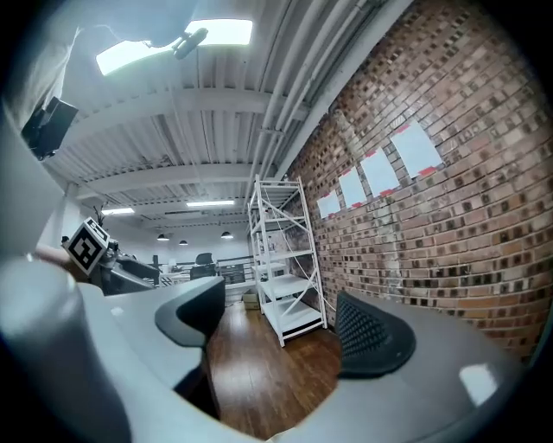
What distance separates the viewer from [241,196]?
4420 millimetres

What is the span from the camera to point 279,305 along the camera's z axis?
6.016ft

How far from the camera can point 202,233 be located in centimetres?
491.9

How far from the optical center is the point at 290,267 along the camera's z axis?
7.519 ft

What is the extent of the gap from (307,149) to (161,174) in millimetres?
2836

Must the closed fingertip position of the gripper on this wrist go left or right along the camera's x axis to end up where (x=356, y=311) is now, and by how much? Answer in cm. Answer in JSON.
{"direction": "right", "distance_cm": 5.3}

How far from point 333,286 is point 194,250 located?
524.9cm

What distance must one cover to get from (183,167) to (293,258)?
9.280 feet

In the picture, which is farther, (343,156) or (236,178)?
(236,178)

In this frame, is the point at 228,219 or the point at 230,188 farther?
the point at 228,219

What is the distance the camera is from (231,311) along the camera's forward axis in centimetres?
214.3

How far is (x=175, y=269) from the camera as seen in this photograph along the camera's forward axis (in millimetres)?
2821

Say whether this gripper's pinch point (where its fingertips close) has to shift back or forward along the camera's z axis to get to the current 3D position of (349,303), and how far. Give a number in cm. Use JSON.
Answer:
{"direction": "back", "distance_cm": 4.1}

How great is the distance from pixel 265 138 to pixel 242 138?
1.355 feet

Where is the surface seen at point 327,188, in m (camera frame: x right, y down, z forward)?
(0.518, -0.304, 1.284)

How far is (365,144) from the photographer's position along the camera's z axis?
0.80 metres

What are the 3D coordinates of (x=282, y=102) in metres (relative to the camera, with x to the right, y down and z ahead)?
(0.062, -1.414, 1.297)

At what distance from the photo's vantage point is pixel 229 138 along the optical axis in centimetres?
196.4

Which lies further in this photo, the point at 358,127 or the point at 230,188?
the point at 230,188

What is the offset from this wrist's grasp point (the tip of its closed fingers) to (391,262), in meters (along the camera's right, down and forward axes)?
(0.774, 0.248, 0.574)

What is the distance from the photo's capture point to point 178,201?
372.7 centimetres

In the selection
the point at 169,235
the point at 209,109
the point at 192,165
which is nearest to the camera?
the point at 209,109

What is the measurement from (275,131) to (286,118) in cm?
22.8

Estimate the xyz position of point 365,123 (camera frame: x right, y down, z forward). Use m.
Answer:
(0.676, -0.717, 0.749)

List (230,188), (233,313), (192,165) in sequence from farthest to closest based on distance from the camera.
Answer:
1. (230,188)
2. (192,165)
3. (233,313)

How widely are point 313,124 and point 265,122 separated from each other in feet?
1.90

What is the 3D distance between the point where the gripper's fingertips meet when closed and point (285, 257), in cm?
132.4
